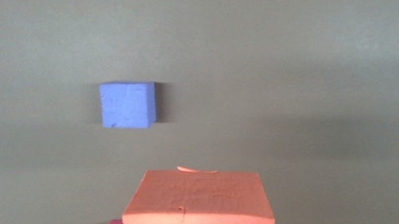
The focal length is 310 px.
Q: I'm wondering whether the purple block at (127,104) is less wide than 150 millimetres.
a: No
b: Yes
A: b
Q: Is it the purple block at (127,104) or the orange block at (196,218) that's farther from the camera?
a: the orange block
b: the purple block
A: b
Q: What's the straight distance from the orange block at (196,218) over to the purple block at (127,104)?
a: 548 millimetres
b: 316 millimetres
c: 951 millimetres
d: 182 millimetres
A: b
